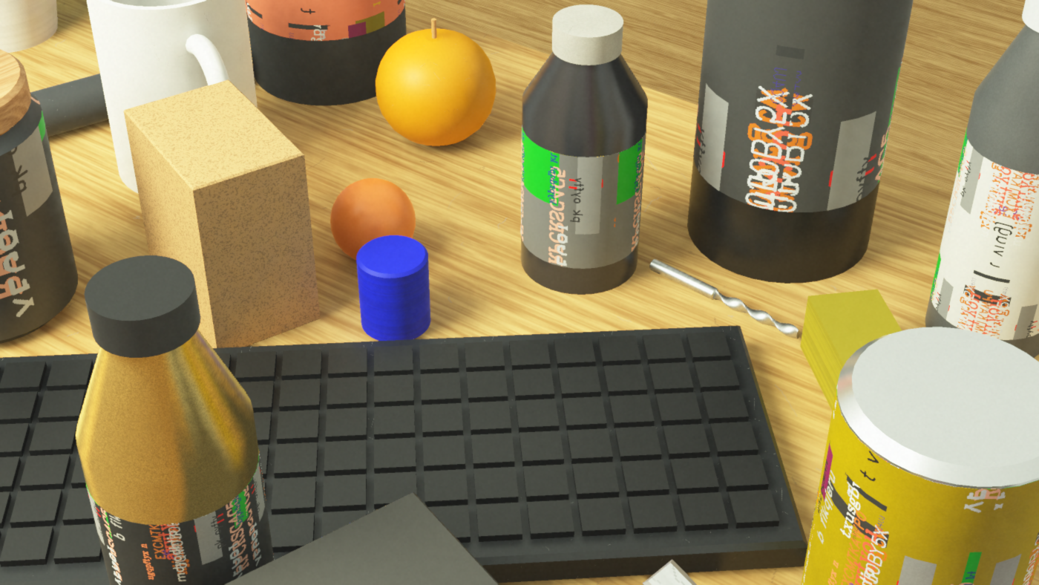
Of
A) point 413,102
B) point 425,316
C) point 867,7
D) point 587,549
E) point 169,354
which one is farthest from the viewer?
point 413,102

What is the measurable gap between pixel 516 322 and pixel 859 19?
0.646ft

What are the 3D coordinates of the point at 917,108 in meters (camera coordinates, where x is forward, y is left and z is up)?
(2.449, -0.657, 0.305)

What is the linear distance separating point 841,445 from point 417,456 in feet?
0.59

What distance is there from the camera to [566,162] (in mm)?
640

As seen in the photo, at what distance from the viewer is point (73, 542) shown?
53.6 cm

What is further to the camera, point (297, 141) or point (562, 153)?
point (297, 141)

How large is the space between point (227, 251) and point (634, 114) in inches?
7.17

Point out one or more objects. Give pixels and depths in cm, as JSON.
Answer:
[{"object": "cylinder", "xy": [394, 288], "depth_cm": 63.4}, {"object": "bottle", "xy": [167, 436], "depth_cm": 41.8}]

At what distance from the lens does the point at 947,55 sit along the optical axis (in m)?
2.59

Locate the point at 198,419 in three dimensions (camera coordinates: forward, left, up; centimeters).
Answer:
(42.1, 9.1, -3.6)

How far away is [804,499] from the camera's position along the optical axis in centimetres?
57.9

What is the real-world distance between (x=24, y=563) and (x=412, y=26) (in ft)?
1.50

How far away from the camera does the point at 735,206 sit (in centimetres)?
67.6

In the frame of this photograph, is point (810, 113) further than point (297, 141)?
No

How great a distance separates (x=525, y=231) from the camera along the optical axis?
2.234ft

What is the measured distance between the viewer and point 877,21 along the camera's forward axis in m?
0.61

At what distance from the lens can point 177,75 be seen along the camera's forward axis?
69.9cm
